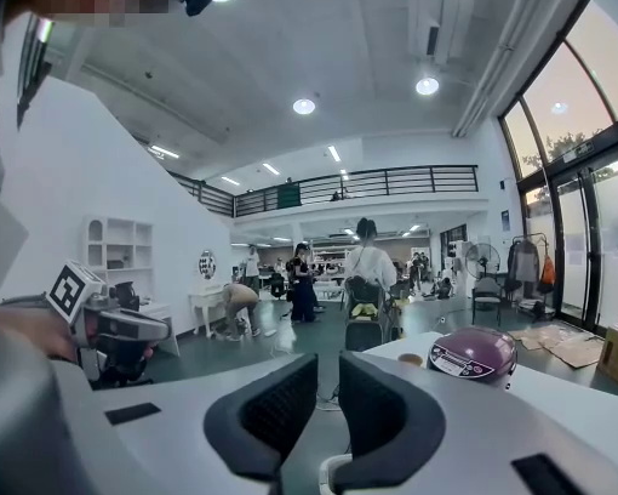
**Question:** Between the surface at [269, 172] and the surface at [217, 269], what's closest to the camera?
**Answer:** the surface at [217, 269]

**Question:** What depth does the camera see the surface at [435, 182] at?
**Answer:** 4.29 meters

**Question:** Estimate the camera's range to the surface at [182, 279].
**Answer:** 2.92 meters

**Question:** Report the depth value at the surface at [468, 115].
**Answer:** 3.18 meters

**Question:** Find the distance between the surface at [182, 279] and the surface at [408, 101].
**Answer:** 6.75 meters

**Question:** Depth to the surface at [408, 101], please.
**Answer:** 3.88 meters

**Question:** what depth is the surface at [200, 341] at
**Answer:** 2.65 meters

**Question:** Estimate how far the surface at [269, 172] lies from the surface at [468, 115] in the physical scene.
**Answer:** 7.58 meters

